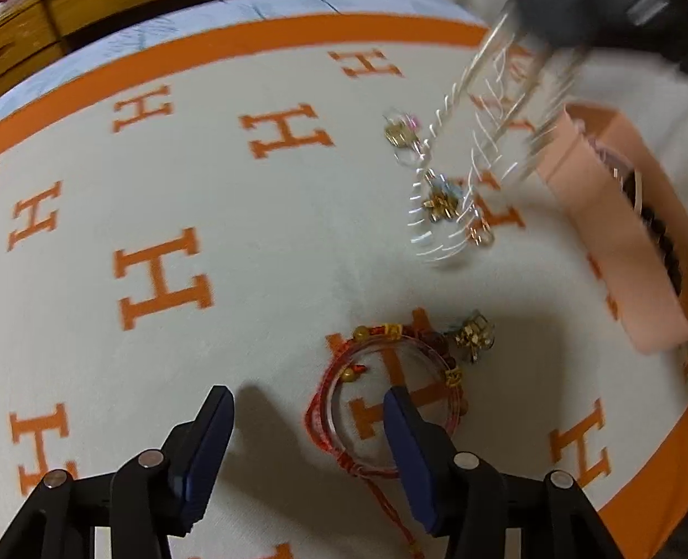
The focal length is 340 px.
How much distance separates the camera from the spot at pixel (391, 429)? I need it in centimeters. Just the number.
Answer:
10.7
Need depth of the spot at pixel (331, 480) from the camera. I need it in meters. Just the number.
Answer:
0.116
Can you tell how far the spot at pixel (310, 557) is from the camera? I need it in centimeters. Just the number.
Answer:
10.1
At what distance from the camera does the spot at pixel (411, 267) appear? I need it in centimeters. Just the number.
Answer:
15.8
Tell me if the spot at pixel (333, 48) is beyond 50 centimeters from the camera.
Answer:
no
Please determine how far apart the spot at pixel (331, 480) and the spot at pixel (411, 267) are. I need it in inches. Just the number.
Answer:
3.9
